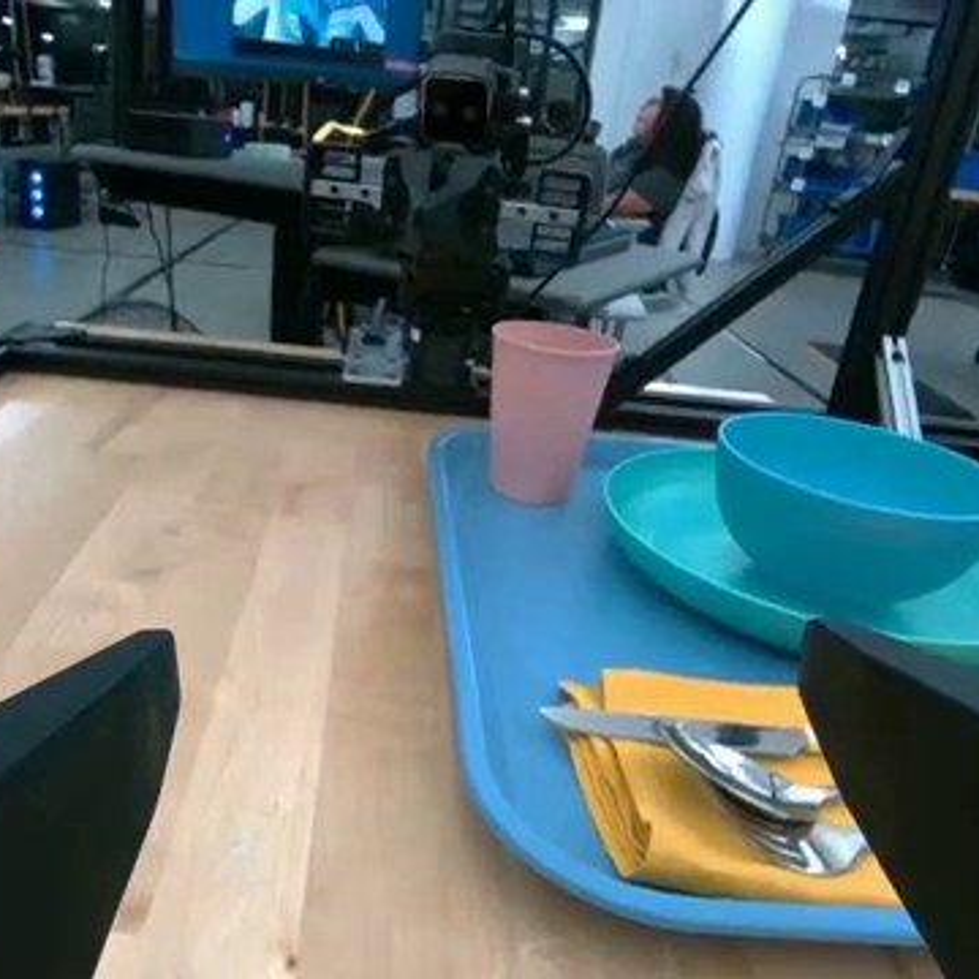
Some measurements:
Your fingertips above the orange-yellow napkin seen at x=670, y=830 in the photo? Yes.
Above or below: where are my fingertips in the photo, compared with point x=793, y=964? Above.
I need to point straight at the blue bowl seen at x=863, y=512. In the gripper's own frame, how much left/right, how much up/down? Right: 22.0 cm / down: 10.0 cm.
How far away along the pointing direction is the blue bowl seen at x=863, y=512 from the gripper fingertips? 31.5 cm.
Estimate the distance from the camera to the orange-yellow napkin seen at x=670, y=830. 30.8 cm.
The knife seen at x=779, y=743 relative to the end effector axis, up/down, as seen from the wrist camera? Down: 16.5 cm.
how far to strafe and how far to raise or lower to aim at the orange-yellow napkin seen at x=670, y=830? Right: 8.4 cm / down: 15.9 cm.
